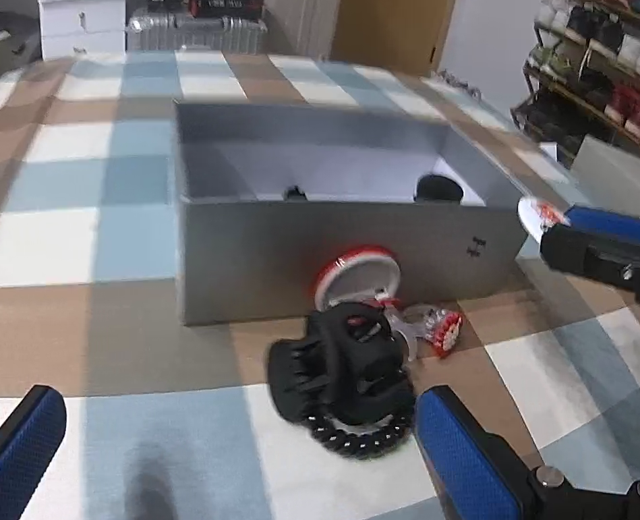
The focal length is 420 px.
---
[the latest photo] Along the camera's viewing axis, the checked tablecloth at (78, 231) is 19.9 centimetres out.
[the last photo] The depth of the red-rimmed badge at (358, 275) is 17.8 centimetres.
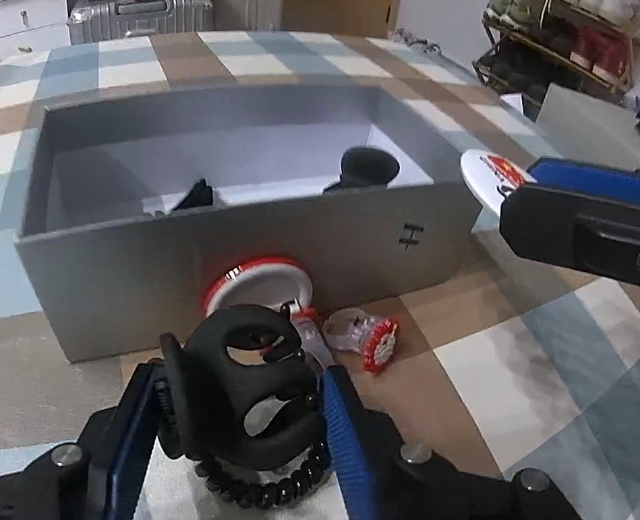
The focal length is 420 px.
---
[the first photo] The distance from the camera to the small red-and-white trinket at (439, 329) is 18.5 centimetres.
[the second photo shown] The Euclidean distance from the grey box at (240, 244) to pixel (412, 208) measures 6.8 centimetres.
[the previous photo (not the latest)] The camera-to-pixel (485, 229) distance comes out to 19.4 centimetres.
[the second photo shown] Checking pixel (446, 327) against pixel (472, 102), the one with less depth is pixel (446, 327).
